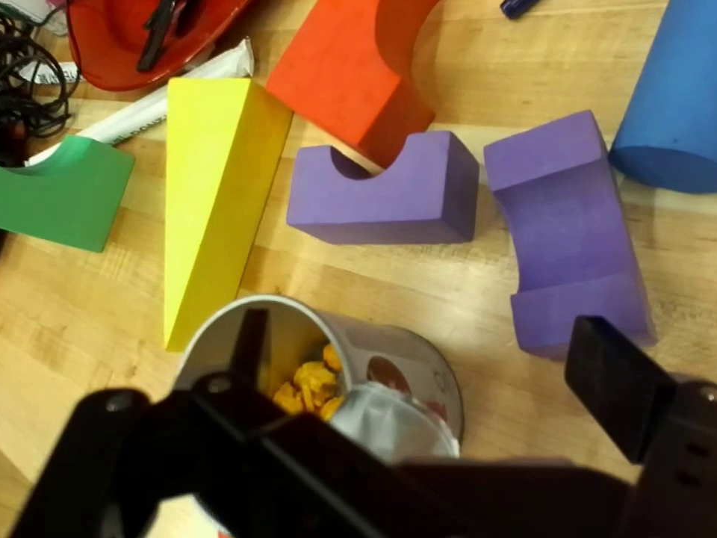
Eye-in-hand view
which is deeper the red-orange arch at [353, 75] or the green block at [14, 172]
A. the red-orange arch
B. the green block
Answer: B.
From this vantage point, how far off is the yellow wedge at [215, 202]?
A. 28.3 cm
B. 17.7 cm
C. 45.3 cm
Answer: A.
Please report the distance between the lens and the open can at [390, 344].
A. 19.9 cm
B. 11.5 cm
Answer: A.
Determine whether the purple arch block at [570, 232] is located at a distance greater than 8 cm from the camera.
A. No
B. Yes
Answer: B.
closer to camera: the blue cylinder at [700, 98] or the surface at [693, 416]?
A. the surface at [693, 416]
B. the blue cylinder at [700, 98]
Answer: A.
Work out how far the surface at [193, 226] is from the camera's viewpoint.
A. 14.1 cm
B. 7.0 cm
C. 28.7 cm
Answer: C.
